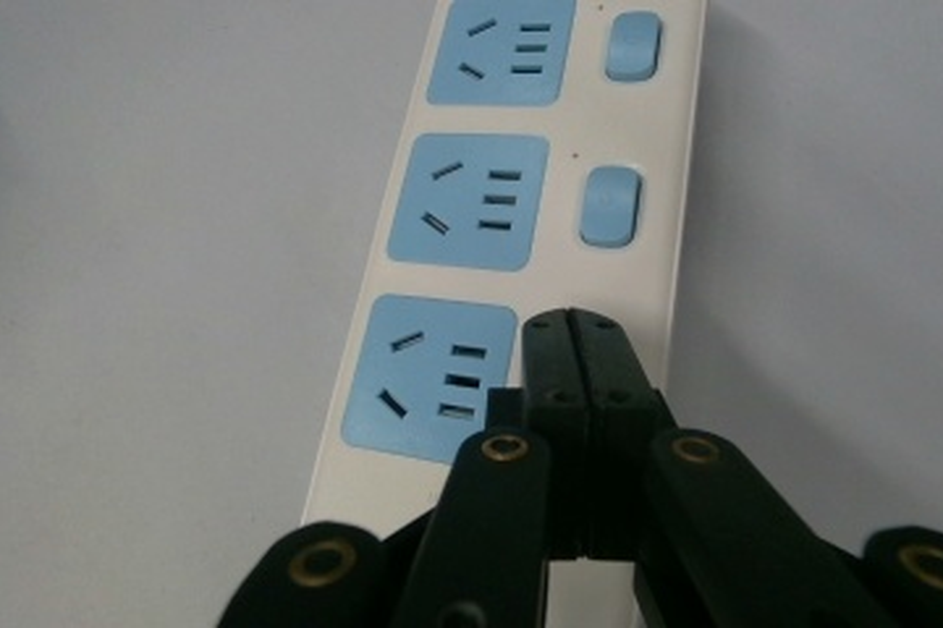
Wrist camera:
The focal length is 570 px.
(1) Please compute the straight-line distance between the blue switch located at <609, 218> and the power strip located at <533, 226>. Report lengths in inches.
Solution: 0.7 inches
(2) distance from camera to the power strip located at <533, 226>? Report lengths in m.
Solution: 0.126 metres
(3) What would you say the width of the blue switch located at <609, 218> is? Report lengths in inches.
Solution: 0.4 inches
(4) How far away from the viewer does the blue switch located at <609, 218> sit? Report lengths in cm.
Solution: 12.1 centimetres
